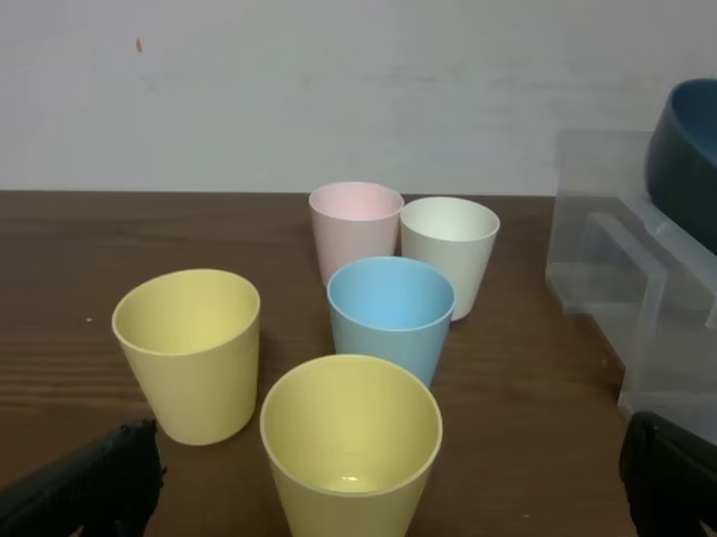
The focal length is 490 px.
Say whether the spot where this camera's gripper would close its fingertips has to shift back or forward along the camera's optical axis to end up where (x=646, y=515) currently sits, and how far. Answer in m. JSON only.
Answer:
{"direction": "back", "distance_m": 0.023}

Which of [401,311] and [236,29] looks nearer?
[401,311]

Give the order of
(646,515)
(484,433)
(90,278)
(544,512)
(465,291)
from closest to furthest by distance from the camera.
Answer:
(646,515)
(544,512)
(484,433)
(465,291)
(90,278)

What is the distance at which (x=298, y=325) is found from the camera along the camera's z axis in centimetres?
38.9

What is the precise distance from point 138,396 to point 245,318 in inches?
4.13

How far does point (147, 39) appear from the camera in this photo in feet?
1.672

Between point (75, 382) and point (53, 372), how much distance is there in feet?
0.072

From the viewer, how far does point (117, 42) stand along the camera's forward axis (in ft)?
1.678

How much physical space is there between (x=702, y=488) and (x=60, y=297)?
46.3 cm

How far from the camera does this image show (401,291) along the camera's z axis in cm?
31.9

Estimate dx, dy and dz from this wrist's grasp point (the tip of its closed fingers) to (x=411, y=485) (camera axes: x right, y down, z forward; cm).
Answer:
(1.7, 4.9, 8.9)

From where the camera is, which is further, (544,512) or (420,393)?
(544,512)

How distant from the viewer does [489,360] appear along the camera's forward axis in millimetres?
359

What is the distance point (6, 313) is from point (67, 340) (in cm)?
7.2

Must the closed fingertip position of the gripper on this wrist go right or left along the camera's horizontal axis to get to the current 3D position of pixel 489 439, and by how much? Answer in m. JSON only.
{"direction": "right", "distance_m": 0.078}

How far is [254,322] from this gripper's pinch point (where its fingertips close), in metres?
0.181

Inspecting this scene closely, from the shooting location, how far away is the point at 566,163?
37.9cm

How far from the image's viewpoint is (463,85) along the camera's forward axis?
53.5cm

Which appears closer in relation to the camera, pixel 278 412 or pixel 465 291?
pixel 278 412

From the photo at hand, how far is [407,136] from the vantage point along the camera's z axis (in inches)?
22.25

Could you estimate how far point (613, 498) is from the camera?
8.1 cm

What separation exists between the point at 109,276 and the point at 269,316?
0.162 m

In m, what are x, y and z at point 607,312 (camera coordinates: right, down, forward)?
(0.189, 0.033, 0.359)

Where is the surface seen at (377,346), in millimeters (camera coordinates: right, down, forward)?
(11, 43, 264)

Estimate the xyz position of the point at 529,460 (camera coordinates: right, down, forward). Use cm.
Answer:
(10.3, 11.6, 28.6)

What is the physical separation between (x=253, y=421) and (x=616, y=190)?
28.0 cm

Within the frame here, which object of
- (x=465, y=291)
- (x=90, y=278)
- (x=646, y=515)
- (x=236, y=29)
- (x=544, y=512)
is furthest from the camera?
(x=236, y=29)
